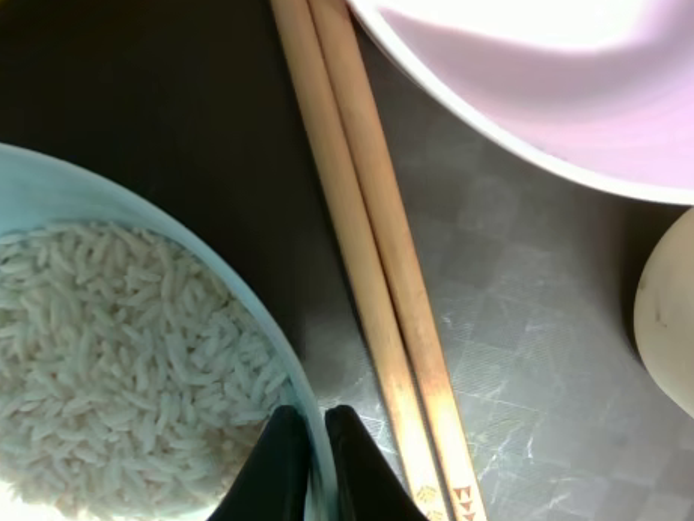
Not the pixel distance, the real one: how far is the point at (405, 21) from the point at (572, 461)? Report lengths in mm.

As the crow flies, the point at (405, 21) to the point at (572, 461) is 114 millimeters.

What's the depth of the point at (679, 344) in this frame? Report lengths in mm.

The range from the camera to the point at (679, 344) is 103 millimeters.

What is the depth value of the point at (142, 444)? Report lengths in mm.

In this image, the depth of the point at (142, 444) is roughly 102 millimeters.

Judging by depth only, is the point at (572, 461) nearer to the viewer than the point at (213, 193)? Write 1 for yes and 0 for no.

0

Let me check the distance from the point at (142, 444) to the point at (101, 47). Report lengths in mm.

The actual distance between the point at (142, 444) and the point at (101, 47) is close to 83 millimeters.

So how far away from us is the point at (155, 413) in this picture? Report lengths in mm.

From the viewpoint of this photo, the point at (155, 413) is 102 millimeters away.

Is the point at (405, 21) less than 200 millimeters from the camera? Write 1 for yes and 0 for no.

1

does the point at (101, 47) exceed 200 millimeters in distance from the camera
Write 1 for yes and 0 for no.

0

